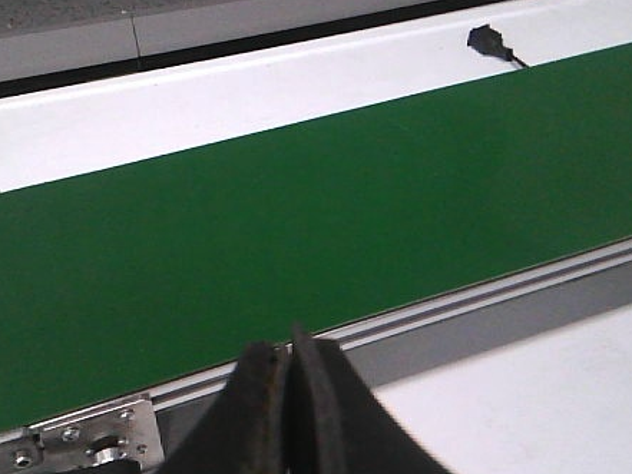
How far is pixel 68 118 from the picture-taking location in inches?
21.14

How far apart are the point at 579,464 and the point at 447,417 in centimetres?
6.8

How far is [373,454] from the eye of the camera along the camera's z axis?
0.266 ft

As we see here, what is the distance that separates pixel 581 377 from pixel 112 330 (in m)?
0.256

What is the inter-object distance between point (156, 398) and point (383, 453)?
256mm

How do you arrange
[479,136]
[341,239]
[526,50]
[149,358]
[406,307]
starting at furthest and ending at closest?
[526,50] > [479,136] > [341,239] > [406,307] > [149,358]

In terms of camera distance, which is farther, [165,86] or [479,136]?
[165,86]

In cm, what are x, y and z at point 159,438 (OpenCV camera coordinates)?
(-7.6, 9.8, 34.0)

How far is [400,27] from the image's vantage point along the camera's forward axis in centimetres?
62.6

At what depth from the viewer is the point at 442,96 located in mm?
453

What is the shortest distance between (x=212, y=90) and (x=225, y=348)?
293 millimetres

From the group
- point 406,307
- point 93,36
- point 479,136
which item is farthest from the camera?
point 93,36

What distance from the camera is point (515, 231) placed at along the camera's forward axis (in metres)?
0.379

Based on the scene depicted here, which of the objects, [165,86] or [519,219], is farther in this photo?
[165,86]

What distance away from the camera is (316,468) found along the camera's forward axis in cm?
9.0

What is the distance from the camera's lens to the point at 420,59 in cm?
59.6

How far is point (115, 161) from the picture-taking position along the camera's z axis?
0.507 metres

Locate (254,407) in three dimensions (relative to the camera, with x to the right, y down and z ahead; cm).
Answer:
(-0.8, 2.3, 9.4)

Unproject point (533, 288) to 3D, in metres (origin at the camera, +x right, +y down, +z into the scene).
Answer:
(0.113, 0.027, 0.373)

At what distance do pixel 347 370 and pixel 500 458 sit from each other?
0.291m

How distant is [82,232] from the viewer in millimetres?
373

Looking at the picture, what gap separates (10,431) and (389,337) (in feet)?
0.590

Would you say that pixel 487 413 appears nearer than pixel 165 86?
Yes
